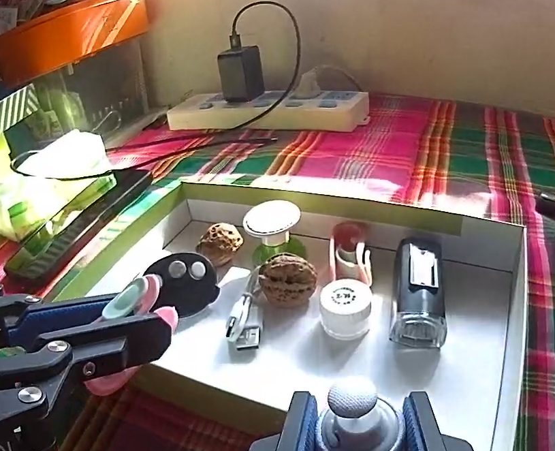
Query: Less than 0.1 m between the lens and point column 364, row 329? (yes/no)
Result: No.
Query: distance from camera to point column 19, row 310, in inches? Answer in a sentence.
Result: From the viewpoint of this photo, point column 19, row 310 is 5.6 in away.
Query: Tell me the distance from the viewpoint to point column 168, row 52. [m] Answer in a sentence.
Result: In this image, the depth of point column 168, row 52 is roughly 0.625 m.
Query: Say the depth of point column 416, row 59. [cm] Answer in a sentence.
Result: In camera coordinates, point column 416, row 59 has a depth of 49.3 cm.
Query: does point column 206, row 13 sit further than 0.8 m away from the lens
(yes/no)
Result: No.
